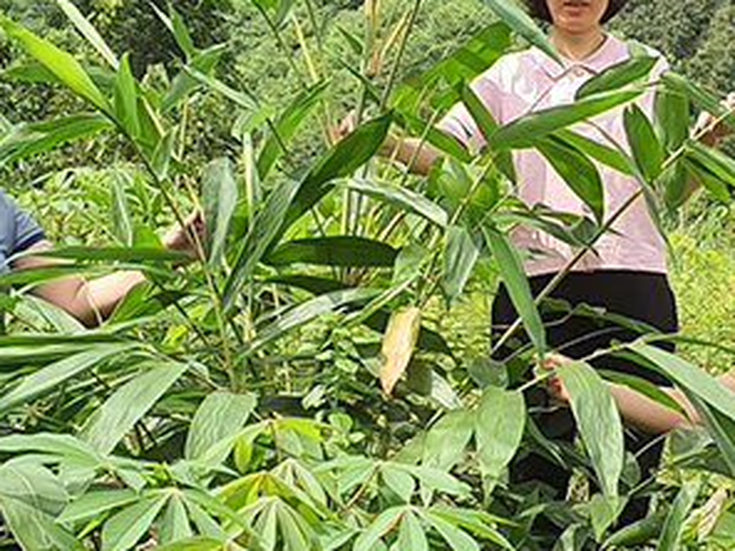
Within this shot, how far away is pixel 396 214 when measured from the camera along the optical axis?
57.8 inches

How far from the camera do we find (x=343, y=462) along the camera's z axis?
3.44ft

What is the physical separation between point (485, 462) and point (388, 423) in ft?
0.81

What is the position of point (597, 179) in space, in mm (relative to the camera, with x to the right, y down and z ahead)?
(232, -97, 1327)

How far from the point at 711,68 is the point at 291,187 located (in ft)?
79.4

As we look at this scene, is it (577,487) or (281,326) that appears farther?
(577,487)

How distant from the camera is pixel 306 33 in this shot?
5.21ft

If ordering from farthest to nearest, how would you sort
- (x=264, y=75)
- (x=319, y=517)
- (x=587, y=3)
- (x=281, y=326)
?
(x=264, y=75) > (x=587, y=3) > (x=281, y=326) > (x=319, y=517)

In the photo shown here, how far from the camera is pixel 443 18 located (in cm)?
2717

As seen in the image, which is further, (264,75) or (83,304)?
(264,75)

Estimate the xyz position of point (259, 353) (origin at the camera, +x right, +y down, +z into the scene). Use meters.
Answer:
(-0.11, 0.08, 1.33)

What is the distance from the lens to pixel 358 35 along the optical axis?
1.63 metres

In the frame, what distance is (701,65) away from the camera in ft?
79.8

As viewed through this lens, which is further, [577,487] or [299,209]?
[577,487]

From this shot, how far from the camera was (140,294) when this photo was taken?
4.71 ft

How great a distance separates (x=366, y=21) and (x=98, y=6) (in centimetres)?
1169

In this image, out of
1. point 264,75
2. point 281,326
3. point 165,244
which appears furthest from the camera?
point 264,75

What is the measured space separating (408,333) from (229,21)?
61.9 ft

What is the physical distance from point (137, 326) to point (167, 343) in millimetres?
122

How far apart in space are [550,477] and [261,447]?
0.69 metres

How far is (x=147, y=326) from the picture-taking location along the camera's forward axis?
1445 mm

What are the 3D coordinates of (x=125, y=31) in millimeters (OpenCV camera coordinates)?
(-2696, -2725, 14563)

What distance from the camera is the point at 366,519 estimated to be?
1.09m
